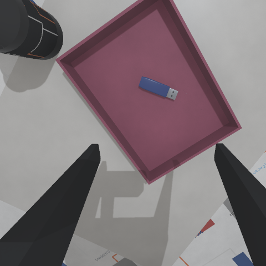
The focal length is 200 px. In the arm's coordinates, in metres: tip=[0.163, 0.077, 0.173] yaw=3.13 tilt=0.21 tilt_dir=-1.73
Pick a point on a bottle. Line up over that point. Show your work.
Bottle: pixel (1, 26)
Spot straight below the gripper: (154, 118)
Error right in the image ≈ -0.116 m
Error up in the image ≈ 0.088 m
Image right, in the arm's axes = (cos(yaw), sin(yaw)) = (cos(3.13), sin(3.13)) = (-1.000, 0.012)
Image up, in the arm's axes = (-sin(yaw), cos(yaw)) = (-0.012, -1.000)
Move = error right × image right + error up × image up = -0.116 × (-1.000, 0.012) + 0.088 × (-0.012, -1.000) = (0.115, -0.089) m
New position = tip + move = (0.163, 0.077) + (0.115, -0.089) = (0.278, -0.012) m
Length of the move = √(0.115² + (-0.089)²) = 0.145 m
Lined up to begin with (within 0.02 m)? 0.145 ≥ 0.02, so no
